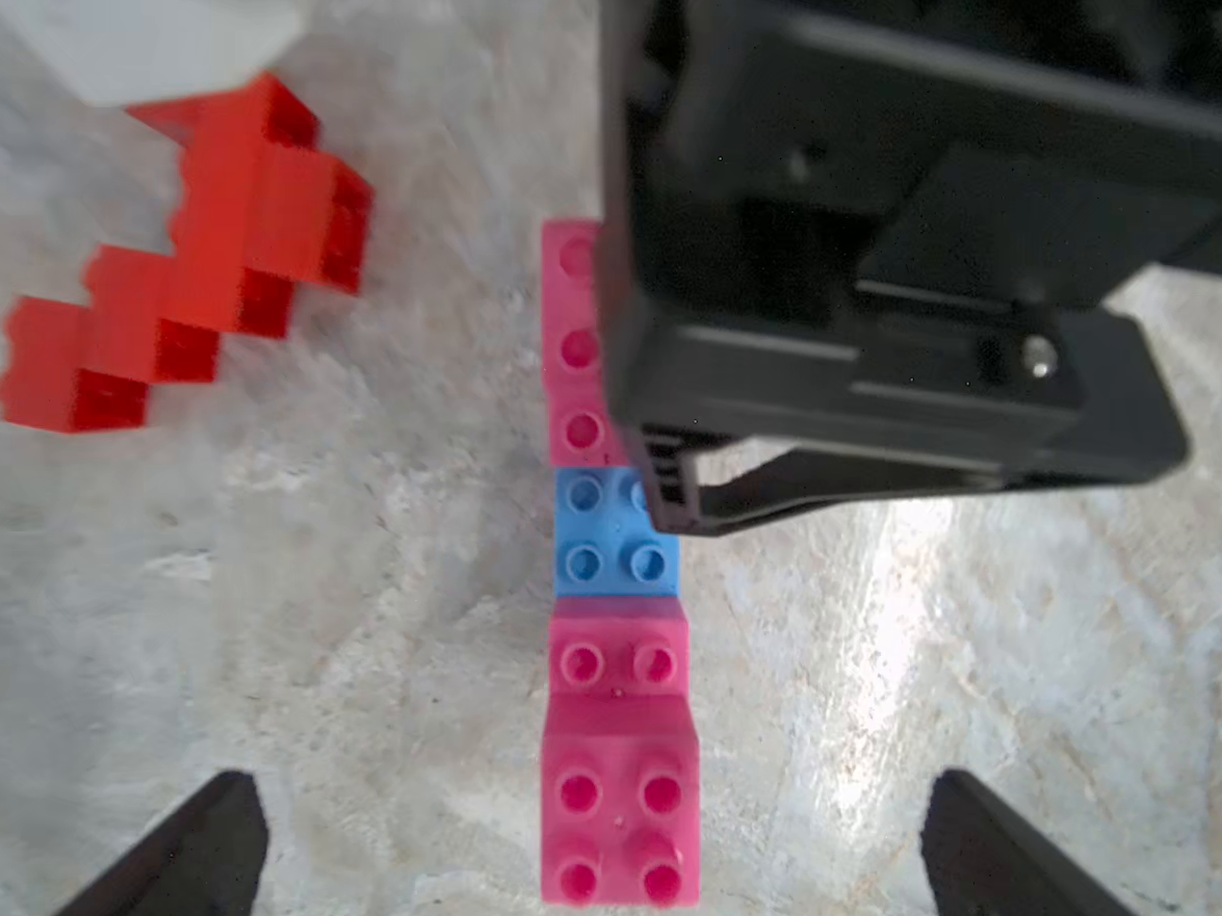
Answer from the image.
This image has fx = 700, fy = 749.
From the camera's view, to reach the red lego at (52,396), which way must the blue brick at (614,560) travel horizontally? left
Is the measured width of the pink brick at (621,747) above 19 millimeters? Write 1 for yes and 0 for no. 1
Taking the red lego at (52,396) as the fixed target, in which direction, right or left, must the pink brick at (621,747) travel within the frame? left
The pink brick at (621,747) doesn't move. Which direction in the frame, up or down, does the blue brick at (614,560) have to travel to reach it? down
